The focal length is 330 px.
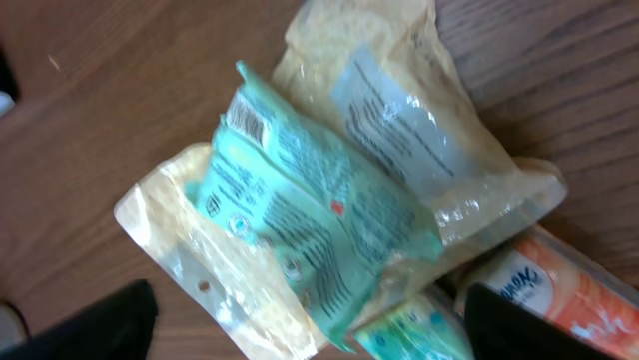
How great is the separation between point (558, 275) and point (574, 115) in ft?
0.222

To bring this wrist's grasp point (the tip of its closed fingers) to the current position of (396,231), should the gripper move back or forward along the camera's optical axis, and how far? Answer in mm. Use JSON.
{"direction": "forward", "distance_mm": 29}

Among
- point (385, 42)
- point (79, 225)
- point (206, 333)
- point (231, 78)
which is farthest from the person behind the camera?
point (79, 225)

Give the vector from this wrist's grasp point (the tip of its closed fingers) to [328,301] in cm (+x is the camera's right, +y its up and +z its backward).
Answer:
(0.5, -1.7, -4.3)

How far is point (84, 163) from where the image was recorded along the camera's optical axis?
26.8 cm

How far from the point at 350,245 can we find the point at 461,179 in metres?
0.051

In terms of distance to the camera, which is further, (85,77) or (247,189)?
(85,77)

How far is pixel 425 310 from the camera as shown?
0.153 meters

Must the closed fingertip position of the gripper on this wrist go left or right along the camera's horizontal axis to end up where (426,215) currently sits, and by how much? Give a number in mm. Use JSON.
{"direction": "right", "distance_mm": 45}

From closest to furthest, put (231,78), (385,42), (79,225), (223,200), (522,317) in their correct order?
1. (522,317)
2. (385,42)
3. (223,200)
4. (231,78)
5. (79,225)

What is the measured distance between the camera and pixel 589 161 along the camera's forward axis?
0.454 ft

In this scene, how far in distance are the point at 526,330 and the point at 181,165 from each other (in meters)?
0.184

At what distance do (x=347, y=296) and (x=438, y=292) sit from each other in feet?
0.173

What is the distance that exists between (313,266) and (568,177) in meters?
0.120

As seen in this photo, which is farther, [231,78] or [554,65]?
[231,78]

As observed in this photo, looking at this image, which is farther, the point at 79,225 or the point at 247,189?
the point at 79,225

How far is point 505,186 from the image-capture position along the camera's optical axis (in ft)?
0.407

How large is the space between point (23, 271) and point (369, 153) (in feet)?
1.357

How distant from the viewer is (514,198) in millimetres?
124

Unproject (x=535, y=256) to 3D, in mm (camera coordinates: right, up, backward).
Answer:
(88, -31, -129)

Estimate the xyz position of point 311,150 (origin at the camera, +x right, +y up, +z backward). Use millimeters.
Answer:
(-2, 11, -131)

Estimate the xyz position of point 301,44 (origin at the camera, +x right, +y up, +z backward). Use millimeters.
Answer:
(-8, 66, -160)

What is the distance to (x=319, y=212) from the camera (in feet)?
0.444

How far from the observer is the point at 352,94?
0.138 m

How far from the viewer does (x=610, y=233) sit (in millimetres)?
141

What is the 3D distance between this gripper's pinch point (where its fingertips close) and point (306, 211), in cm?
4.8

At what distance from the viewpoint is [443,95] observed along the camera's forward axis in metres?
0.129
